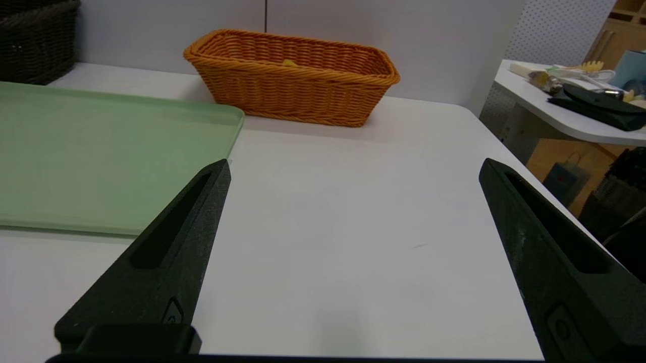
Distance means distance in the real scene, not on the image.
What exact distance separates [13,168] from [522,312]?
47.6 cm

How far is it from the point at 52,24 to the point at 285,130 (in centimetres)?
37.7

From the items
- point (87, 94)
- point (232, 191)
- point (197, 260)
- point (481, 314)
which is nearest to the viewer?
point (197, 260)

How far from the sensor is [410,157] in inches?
17.28

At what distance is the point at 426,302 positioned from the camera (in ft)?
0.82

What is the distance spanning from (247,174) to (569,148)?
158.9 cm

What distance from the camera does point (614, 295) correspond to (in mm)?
66

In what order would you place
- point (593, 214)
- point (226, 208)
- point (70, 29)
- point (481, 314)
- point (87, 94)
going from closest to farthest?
1. point (481, 314)
2. point (226, 208)
3. point (87, 94)
4. point (70, 29)
5. point (593, 214)

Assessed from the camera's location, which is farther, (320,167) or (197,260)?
(320,167)

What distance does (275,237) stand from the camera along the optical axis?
288mm

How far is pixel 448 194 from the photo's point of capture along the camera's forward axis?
37.6 centimetres

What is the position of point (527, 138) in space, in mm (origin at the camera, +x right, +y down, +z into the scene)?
(561, -125, 904)

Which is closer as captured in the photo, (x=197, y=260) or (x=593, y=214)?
(x=197, y=260)

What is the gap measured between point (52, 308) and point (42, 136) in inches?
9.89

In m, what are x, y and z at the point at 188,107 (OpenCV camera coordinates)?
(-0.196, -0.109, 0.467)

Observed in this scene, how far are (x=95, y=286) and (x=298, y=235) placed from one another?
0.23m

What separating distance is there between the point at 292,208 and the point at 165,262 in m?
0.25

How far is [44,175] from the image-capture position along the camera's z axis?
31.4cm

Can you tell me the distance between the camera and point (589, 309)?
65mm

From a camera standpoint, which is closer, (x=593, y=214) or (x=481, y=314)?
(x=481, y=314)

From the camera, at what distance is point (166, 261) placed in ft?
0.24

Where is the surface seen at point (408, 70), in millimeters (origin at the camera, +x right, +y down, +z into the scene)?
(153, -210, 605)

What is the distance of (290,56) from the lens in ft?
1.87
